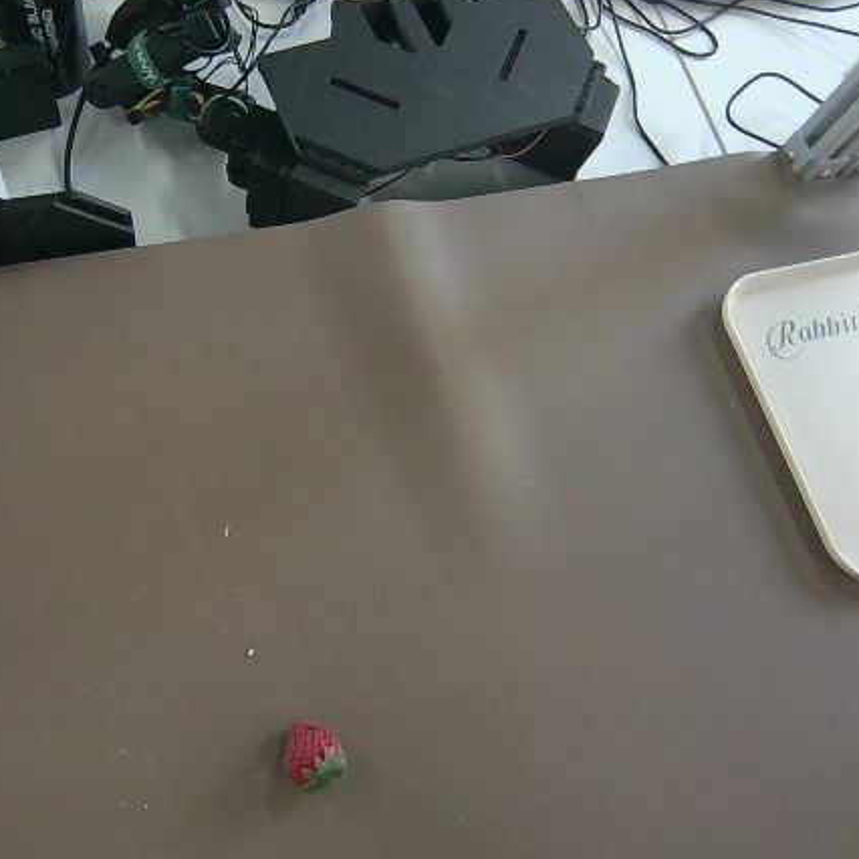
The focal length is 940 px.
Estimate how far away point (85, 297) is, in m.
0.612
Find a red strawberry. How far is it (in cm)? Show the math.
Pixel: (315, 759)
Edge pixels: (287, 731), (334, 778)
Apparent span = sqrt((334 - 287)^2 + (778 - 731)^2) = 66 px
Actual span: about 3.6 cm
Depth = focal length * actual span / apparent span = 940 * 3.6 / 66 = 51.3 cm
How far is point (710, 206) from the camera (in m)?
0.685
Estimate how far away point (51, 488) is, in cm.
56.2
